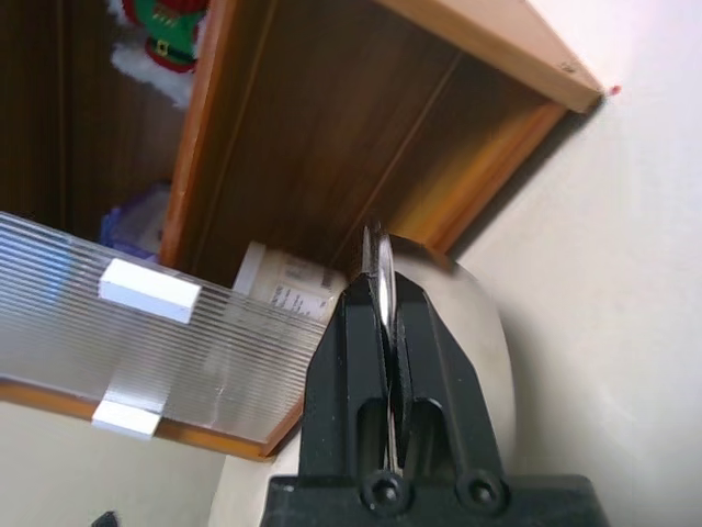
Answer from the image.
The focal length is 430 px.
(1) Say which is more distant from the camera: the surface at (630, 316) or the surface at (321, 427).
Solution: Out of the surface at (630, 316) and the surface at (321, 427), the one further from the camera is the surface at (630, 316).
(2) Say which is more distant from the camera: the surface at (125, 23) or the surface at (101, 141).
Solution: Out of the surface at (125, 23) and the surface at (101, 141), the one further from the camera is the surface at (101, 141).
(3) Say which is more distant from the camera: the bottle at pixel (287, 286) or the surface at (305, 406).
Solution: Out of the bottle at pixel (287, 286) and the surface at (305, 406), the one further from the camera is the bottle at pixel (287, 286).
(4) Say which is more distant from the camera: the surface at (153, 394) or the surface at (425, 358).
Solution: Out of the surface at (153, 394) and the surface at (425, 358), the one further from the camera is the surface at (153, 394).
